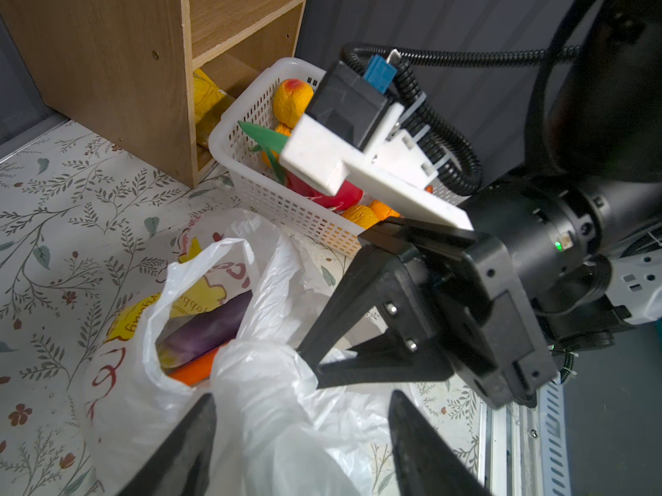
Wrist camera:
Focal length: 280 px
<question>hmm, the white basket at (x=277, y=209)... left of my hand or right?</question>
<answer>left</answer>
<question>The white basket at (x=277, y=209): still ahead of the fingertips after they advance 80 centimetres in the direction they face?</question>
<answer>no</answer>
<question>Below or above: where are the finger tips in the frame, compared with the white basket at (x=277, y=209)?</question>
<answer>below</answer>
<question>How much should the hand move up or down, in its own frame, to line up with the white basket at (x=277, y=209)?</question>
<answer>down 4.0 centimetres</answer>
